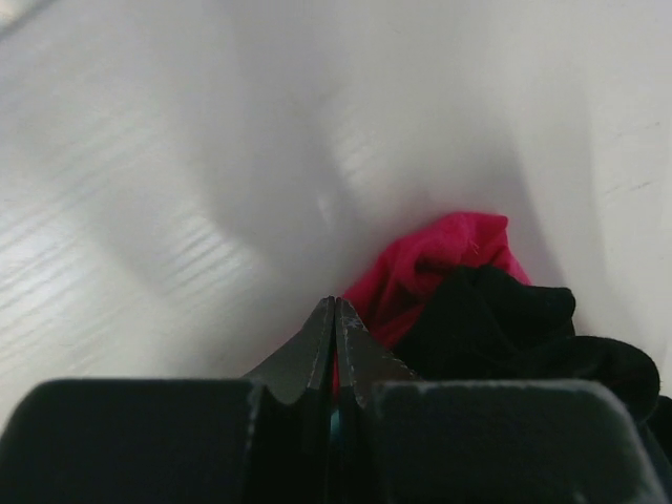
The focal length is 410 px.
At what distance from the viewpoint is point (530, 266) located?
169mm

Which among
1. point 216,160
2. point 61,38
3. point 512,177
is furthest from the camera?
point 512,177

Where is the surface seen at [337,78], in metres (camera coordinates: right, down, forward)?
(0.000, -0.049, 0.112)

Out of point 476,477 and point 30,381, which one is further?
point 30,381

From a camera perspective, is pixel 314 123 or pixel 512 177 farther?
pixel 512 177

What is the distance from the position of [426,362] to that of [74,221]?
111 mm

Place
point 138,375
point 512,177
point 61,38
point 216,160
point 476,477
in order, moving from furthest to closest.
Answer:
point 138,375 → point 512,177 → point 216,160 → point 61,38 → point 476,477

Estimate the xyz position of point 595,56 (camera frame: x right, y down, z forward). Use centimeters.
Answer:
(7.7, -6.1, 12.2)

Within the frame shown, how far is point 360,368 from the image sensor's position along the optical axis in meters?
0.083

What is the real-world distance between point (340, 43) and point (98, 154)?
7.2 centimetres

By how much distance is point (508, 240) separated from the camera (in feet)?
0.517

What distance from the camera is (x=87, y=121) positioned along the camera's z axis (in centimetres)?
10.6

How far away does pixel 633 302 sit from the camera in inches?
7.86

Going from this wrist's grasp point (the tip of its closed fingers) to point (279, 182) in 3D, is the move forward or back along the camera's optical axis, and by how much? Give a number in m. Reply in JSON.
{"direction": "back", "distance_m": 0.024}

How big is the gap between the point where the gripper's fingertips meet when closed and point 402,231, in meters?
0.036

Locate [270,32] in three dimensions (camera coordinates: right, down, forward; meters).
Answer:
(-0.017, -0.057, 0.102)

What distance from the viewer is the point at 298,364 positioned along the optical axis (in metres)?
0.085

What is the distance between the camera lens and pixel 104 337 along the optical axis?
5.86 inches

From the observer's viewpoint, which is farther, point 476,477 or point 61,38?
point 61,38

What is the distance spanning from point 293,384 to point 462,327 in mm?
59

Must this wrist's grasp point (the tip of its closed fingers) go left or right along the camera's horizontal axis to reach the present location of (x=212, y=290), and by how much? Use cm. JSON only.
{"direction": "left", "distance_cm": 4.3}

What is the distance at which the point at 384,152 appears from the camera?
4.98 inches

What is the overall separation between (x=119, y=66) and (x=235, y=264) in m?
0.066

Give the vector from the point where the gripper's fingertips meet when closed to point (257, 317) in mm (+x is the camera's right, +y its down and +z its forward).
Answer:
(-29, 5, 7)

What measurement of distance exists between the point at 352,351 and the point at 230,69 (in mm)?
77

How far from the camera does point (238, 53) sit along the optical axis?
0.103 m

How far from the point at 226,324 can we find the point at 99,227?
56 millimetres
